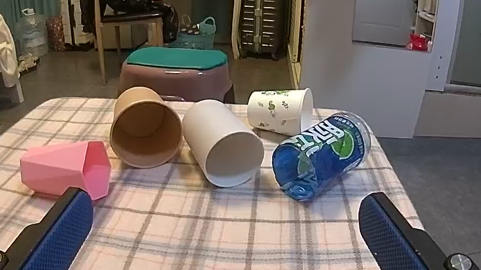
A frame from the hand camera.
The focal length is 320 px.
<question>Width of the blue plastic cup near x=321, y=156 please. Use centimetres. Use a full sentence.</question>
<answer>To grasp the blue plastic cup near x=321, y=156, the gripper must open about 6.4cm.</answer>
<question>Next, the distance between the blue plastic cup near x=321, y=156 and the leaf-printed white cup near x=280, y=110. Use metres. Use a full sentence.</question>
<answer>The straight-line distance between the blue plastic cup near x=321, y=156 and the leaf-printed white cup near x=280, y=110 is 0.127m.</answer>
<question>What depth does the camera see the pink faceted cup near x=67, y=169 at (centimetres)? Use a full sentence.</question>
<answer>From the lens, the pink faceted cup near x=67, y=169 is about 28.7cm away.</answer>
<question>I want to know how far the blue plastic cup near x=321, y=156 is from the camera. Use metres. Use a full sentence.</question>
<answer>The z-distance from the camera to the blue plastic cup near x=321, y=156 is 0.305m.</answer>
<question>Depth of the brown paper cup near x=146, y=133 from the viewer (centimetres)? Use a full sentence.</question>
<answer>In this image, the depth of the brown paper cup near x=146, y=133 is roughly 45.0cm.</answer>
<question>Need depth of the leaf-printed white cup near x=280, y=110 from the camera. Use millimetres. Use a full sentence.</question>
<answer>The estimated depth of the leaf-printed white cup near x=280, y=110 from the camera is 423mm.</answer>
